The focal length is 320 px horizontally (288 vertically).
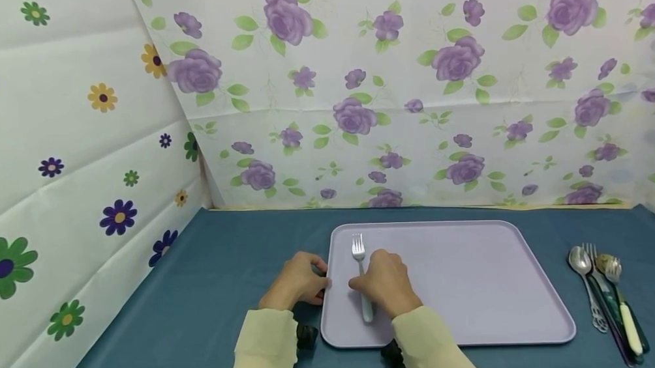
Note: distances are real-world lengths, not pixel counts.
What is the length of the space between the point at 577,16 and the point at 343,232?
580 millimetres

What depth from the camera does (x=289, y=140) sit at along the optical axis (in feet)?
2.118

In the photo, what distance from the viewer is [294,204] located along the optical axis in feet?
2.498

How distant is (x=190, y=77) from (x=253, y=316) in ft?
1.405

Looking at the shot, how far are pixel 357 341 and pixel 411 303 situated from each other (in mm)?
124

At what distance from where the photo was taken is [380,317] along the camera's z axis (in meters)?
0.506

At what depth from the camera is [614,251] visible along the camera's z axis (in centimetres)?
55.4

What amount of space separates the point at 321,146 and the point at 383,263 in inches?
11.38

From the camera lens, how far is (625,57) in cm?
50.2

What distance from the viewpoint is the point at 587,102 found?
1.762 ft

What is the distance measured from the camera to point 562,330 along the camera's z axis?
44.3 cm

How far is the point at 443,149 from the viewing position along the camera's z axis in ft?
2.063

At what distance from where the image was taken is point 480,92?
547 millimetres

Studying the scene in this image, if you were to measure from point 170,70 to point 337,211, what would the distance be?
0.446 m

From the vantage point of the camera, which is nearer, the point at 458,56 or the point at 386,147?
the point at 458,56

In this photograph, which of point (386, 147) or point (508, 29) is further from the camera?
point (386, 147)

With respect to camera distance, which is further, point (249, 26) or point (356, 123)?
point (356, 123)

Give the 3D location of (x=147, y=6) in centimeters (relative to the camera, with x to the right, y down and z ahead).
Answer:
(-25.7, -28.4, 47.5)

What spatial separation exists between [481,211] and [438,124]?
0.261 m

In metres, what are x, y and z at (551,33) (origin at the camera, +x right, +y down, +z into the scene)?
(0.363, -0.272, 0.468)

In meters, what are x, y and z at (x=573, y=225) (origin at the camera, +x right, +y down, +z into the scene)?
(0.516, 0.099, 0.627)
